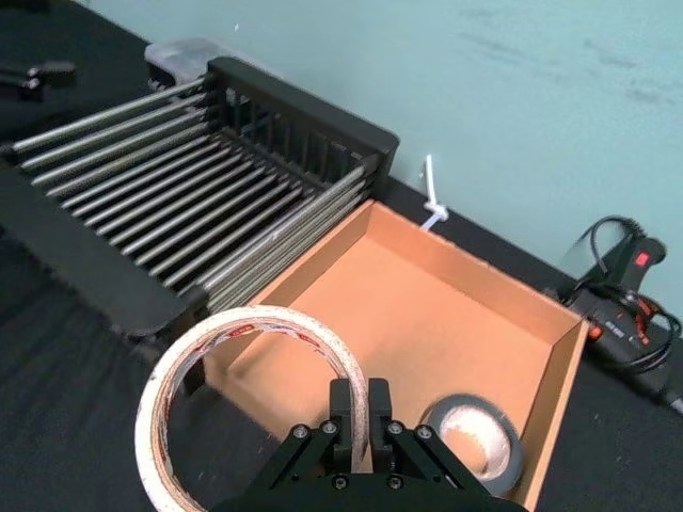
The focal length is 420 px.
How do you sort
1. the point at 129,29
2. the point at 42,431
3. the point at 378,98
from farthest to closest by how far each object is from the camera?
the point at 129,29 > the point at 378,98 > the point at 42,431

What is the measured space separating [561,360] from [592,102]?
0.668ft

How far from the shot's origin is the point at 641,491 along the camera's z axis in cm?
27.3

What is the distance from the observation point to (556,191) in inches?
15.09

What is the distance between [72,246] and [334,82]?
1.083 feet

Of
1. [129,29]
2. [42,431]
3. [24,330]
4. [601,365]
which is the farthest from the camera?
[129,29]

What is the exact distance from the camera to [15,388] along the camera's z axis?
257mm

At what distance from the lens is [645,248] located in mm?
346

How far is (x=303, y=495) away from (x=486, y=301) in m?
0.278

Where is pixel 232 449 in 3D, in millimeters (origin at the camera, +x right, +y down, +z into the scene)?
(-67, 113, 252)

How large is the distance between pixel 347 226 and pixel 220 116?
0.204m

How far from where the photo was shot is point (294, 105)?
0.374 meters

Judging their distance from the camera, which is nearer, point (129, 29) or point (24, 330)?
point (24, 330)

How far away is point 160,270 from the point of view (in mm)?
318

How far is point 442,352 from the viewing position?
12.69 inches

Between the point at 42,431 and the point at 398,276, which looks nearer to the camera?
the point at 42,431

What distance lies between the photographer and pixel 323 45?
44.6 centimetres

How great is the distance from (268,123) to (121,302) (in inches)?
10.01

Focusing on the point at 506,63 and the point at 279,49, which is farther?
the point at 279,49

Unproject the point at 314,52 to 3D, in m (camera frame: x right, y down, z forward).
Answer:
(-0.033, -0.230, 0.458)

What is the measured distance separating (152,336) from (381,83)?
34.1 cm

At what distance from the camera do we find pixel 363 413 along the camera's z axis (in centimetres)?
17.2

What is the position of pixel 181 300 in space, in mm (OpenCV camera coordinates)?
(-84, 20, 216)
